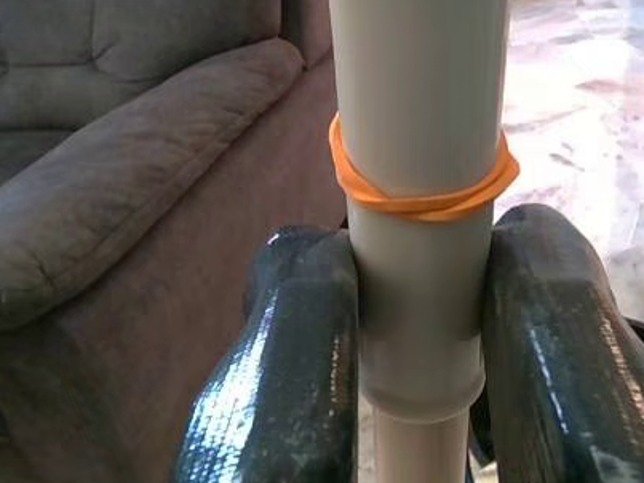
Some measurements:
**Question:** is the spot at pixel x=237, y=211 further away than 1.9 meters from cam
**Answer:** Nope

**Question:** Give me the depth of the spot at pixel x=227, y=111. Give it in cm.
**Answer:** It's roughly 95.6 centimeters from the lens.

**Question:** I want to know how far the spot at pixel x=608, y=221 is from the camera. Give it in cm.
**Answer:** Looks like 140.8 centimeters.

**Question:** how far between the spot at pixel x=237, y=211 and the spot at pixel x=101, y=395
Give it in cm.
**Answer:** I get 31.0 centimeters.

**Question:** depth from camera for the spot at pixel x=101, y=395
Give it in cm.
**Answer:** About 83.0 centimeters from the camera.

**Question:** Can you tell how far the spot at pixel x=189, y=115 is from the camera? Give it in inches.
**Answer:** The camera is 36.3 inches from the spot at pixel x=189, y=115.

